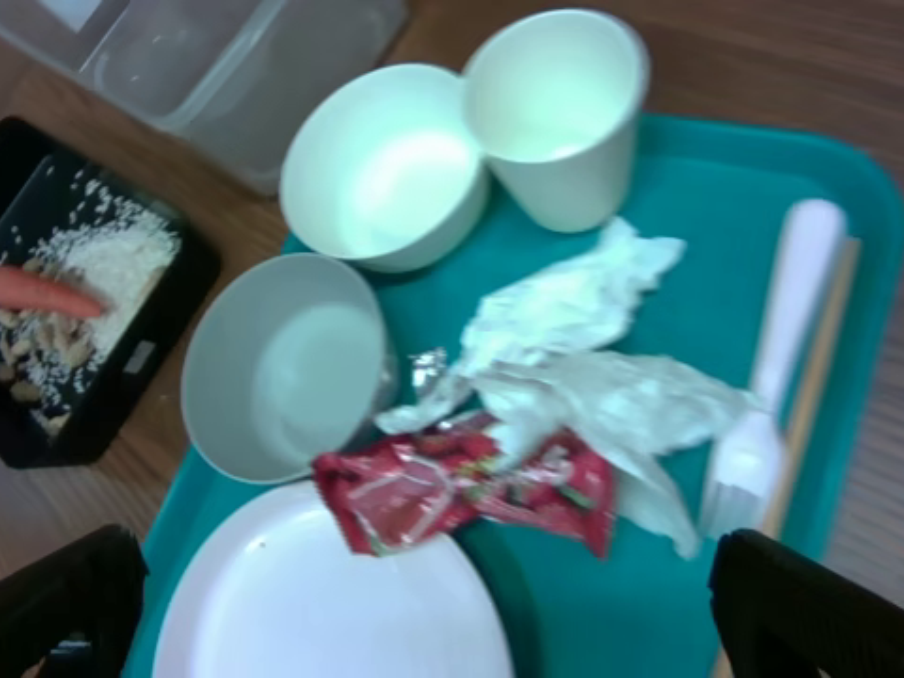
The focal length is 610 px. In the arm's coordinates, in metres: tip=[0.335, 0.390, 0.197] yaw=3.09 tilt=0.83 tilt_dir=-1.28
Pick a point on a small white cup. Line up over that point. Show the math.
Small white cup: pixel (558, 68)
Spot straight below the gripper: (581, 554)
Error right in the picture ≈ 0.015 m, ignoring height (the point only appears left of the landing spot because of the viewpoint)
Error up in the picture ≈ 0.203 m
Picture right, in the arm's axes = (cos(yaw), sin(yaw)) = (cos(3.09), sin(3.09)) = (-0.999, 0.052)
Picture up, in the arm's axes = (-sin(yaw), cos(yaw)) = (-0.052, -0.999)
Move = error right × picture right + error up × picture up = 0.015 × (-0.999, 0.052) + 0.203 × (-0.052, -0.999) = (-0.026, -0.202) m
Goal = tip + move = (0.335, 0.390) + (-0.026, -0.202) = (0.309, 0.188) m
Distance to move = √((-0.026)² + (-0.202)²) = 0.204 m
Lined up before the move (within 0.02 m)? 0.204 ≥ 0.02, so no
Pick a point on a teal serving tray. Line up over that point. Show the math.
Teal serving tray: pixel (605, 618)
Spot straight below the gripper: (581, 554)
Error right in the picture ≈ 0.008 m
Error up in the picture ≈ -0.026 m
Picture right, in the arm's axes = (cos(yaw), sin(yaw)) = (cos(3.09), sin(3.09)) = (-0.999, 0.052)
Picture up, in the arm's axes = (-sin(yaw), cos(yaw)) = (-0.052, -0.999)
Move = error right × picture right + error up × picture up = 0.008 × (-0.999, 0.052) + (-0.026) × (-0.052, -0.999) = (-0.007, 0.026) m
Goal = tip + move = (0.335, 0.390) + (-0.007, 0.026) = (0.328, 0.416) m
Distance to move = √((-0.007)² + 0.026²) = 0.027 m
Lined up before the move (within 0.02 m)? 0.027 ≥ 0.02, so no
